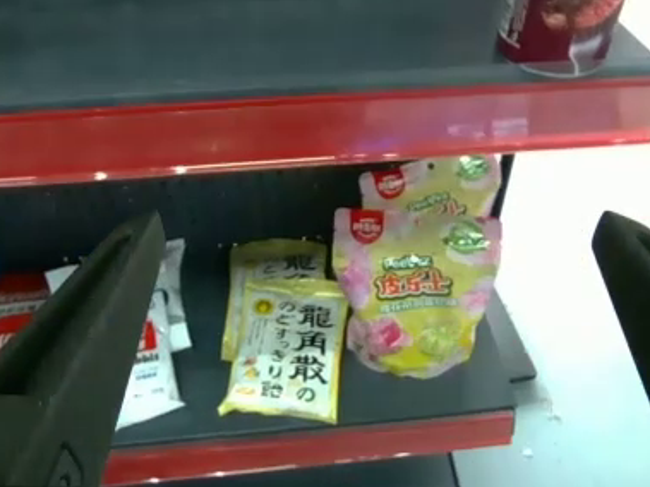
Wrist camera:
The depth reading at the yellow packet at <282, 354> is 681 mm.
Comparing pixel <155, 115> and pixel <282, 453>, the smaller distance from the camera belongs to pixel <155, 115>.
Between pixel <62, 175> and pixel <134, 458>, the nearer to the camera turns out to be pixel <62, 175>.
